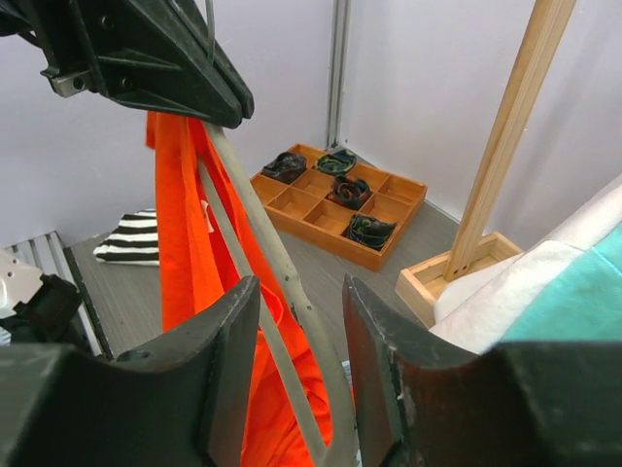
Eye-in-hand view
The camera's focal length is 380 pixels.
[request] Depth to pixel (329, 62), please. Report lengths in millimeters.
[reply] 954
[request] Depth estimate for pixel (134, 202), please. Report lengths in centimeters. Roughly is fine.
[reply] 85
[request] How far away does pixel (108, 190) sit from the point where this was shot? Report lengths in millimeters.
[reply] 802
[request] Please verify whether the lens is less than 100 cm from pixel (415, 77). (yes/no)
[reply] Yes
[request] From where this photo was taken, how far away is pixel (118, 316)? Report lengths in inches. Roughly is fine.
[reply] 25
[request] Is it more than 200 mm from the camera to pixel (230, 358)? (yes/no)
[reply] No
